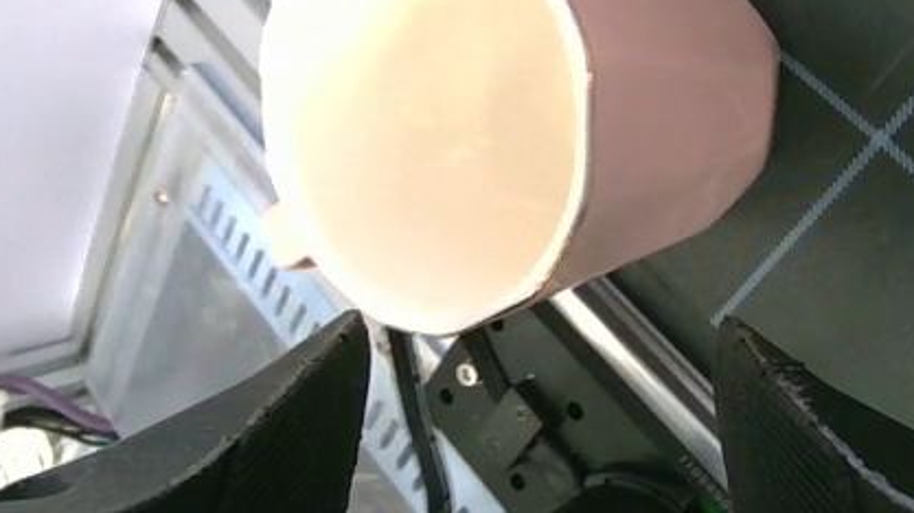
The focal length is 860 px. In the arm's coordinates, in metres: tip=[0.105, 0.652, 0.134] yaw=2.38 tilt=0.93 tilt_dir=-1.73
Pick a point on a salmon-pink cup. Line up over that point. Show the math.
Salmon-pink cup: pixel (448, 18)
Going straight down, the gripper lands at: (787, 254)
Error right in the image ≈ -0.040 m
Error up in the image ≈ 0.058 m
Image right, in the arm's axes = (cos(yaw), sin(yaw)) = (cos(2.38), sin(2.38)) = (-0.724, 0.690)
Image up, in the arm's axes = (-sin(yaw), cos(yaw)) = (-0.690, -0.724)
Move = error right × image right + error up × image up = -0.040 × (-0.724, 0.690) + 0.058 × (-0.690, -0.724) = (-0.011, -0.070) m
New position = tip + move = (0.105, 0.652) + (-0.011, -0.070) = (0.094, 0.582) m
Distance to move = √((-0.011)² + (-0.070)²) = 0.071 m
Lined up before moving (within 0.02 m)? 0.071 ≥ 0.02, so no
